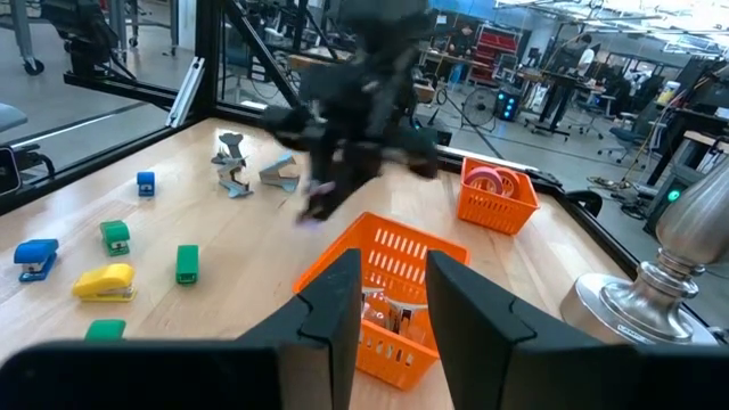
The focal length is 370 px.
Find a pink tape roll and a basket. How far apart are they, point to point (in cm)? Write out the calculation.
Pink tape roll: pixel (482, 178), depth ≈ 58.5 cm
Basket: pixel (499, 212), depth ≈ 52.3 cm
Difference in the image plane ≈ 5.3 cm
Depth difference = 58.5 − 52.3 = 6.2 cm
Straight-line distance = √(difference in the image plane² + depth difference²) = √(5.3² + 6.2²) = 8.2 cm
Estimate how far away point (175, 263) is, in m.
0.333
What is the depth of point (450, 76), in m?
3.607
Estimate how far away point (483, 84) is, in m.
3.764
